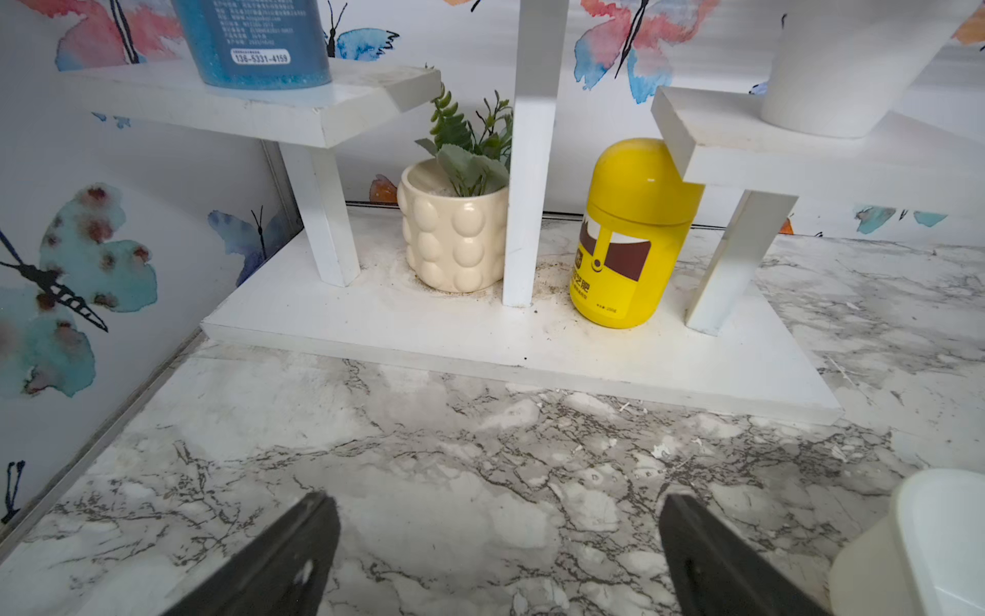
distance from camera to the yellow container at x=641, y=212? Depth: 21.6 centimetres.
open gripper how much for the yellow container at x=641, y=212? Somewhere near 6.7 centimetres.
